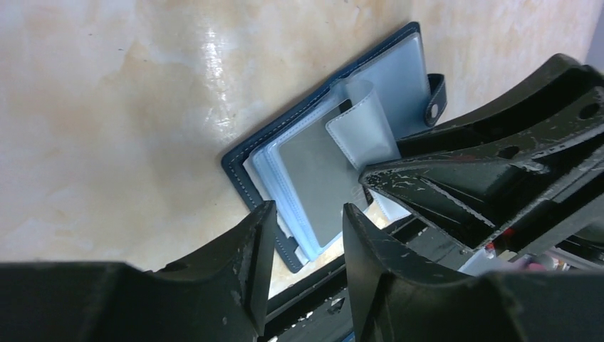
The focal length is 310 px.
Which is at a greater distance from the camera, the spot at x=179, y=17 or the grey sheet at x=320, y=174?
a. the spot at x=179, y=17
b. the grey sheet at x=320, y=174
b. the grey sheet at x=320, y=174

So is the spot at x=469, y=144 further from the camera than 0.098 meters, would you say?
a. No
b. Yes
b. Yes

